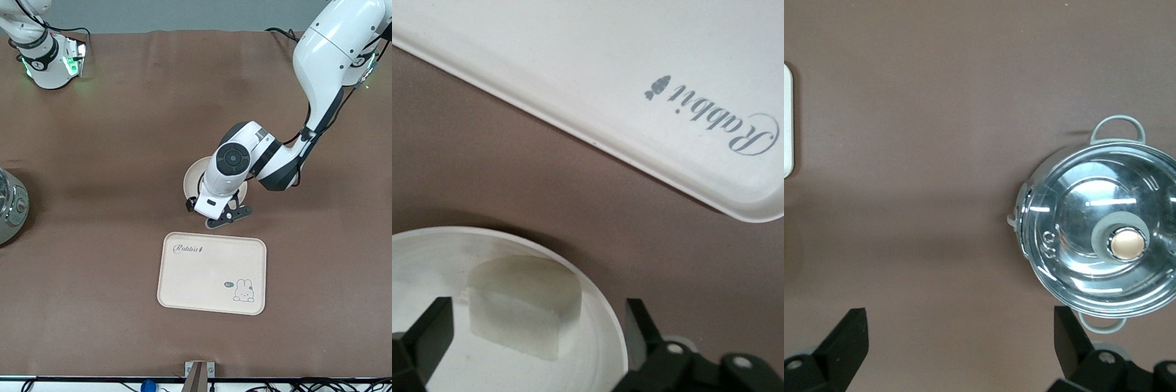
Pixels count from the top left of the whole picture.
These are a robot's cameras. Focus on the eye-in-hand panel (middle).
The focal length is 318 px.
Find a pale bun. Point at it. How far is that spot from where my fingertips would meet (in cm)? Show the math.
Where the fingertips would meet: pixel (538, 319), depth ~ 16.4 cm
Pale bun: pixel (526, 305), depth ~ 15.4 cm
Forward = object depth - fingertip depth = 15.4 - 16.4 = -1.0 cm
Right of the fingertips ~ -0.5 cm
Down from the fingertips ~ -1.1 cm
Straight-line distance = sqrt(forward**2 + right**2 + down**2) = sqrt((-1.0)**2 + (-0.5)**2 + (-1.1)**2) = 1.6 cm
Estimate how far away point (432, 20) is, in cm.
15.4
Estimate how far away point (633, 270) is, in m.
0.20
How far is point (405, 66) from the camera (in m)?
0.16
